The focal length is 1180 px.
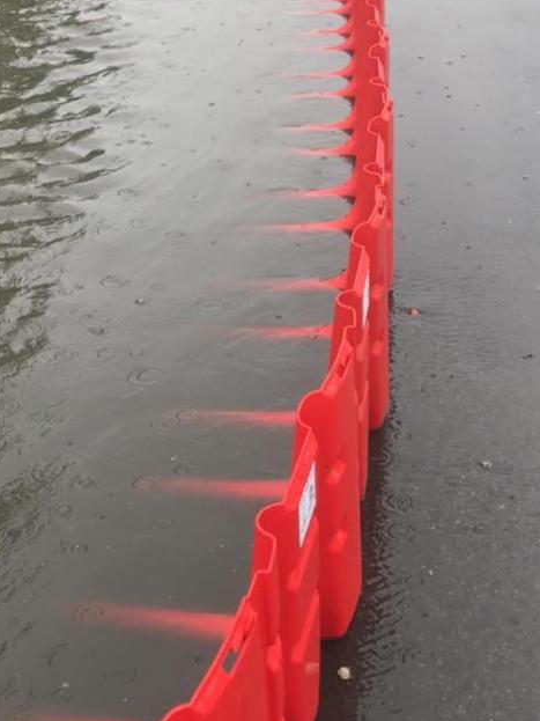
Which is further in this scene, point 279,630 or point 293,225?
point 293,225

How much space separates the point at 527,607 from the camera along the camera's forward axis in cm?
333

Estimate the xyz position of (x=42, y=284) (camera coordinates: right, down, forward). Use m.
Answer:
(-1.02, -0.34, 5.23)

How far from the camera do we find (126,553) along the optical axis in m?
3.65

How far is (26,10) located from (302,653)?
7701 millimetres

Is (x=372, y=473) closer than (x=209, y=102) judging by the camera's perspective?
Yes

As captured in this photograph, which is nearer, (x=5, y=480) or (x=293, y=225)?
(x=5, y=480)

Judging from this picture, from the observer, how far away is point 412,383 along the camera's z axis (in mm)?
4372

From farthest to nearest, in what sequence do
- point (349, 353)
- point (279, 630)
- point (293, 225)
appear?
point (293, 225), point (349, 353), point (279, 630)

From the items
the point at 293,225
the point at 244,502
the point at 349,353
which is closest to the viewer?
the point at 349,353

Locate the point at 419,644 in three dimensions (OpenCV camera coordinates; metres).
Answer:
(0.40, 0.75, 3.24)

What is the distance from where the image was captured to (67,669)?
128 inches

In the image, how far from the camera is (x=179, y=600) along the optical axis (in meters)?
3.48

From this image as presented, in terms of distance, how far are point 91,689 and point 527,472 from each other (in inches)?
61.0

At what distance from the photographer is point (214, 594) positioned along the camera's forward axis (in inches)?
138

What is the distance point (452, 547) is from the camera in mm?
3574

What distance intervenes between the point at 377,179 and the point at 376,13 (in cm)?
273

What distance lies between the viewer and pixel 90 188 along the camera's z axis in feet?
20.2

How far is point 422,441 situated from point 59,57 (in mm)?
5171

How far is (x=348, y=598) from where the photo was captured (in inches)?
126

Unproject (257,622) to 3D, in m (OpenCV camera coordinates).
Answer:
(-0.03, 0.49, 2.27)

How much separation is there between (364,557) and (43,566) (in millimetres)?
969

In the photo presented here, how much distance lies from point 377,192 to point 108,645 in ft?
5.89
